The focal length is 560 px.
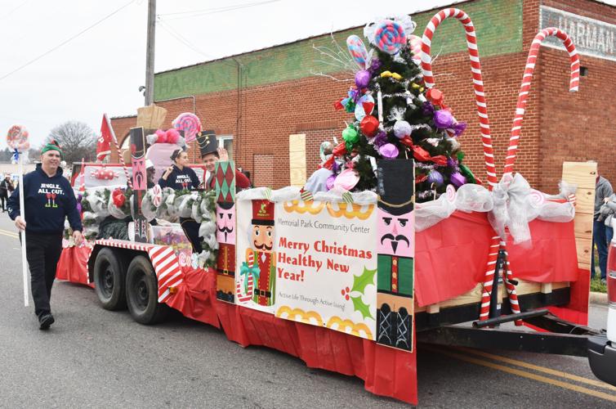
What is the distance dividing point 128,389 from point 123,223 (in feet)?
10.3

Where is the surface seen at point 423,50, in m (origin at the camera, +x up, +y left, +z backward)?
(1.30, -0.98, -4.75)

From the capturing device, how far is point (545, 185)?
12672 mm

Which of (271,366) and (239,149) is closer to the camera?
(271,366)

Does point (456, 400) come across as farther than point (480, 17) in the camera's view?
No

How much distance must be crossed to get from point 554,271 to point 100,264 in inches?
216

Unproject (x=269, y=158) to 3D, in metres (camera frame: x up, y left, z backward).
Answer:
(1.60, 1.34, -19.45)

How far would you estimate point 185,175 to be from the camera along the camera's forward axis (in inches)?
314

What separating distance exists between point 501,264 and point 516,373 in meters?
1.06

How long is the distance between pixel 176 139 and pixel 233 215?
292cm

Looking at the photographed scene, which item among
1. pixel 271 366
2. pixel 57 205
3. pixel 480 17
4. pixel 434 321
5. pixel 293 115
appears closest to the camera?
pixel 434 321

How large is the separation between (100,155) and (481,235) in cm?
721

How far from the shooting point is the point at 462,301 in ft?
14.8

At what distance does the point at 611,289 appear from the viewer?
3.21 metres

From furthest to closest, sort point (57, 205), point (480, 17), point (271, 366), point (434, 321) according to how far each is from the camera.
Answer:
point (480, 17)
point (57, 205)
point (271, 366)
point (434, 321)

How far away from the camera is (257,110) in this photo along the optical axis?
19.7m

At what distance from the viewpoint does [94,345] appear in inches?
228

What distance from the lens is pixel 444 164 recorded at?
198 inches

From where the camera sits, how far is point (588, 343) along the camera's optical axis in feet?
11.4

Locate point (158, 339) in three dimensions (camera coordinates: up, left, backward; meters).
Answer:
(-1.44, 1.61, -6.03)

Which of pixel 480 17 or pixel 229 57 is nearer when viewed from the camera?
pixel 480 17

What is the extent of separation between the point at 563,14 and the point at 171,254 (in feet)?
35.3

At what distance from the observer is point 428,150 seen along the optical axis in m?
5.08
